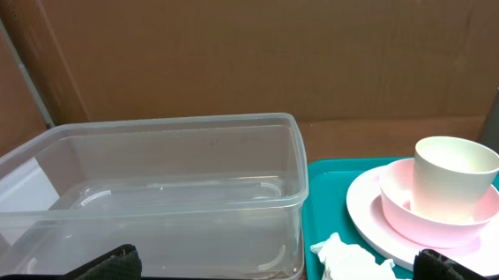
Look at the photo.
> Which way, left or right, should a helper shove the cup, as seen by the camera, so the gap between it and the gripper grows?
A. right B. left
A
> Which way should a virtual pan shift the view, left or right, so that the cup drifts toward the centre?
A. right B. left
A
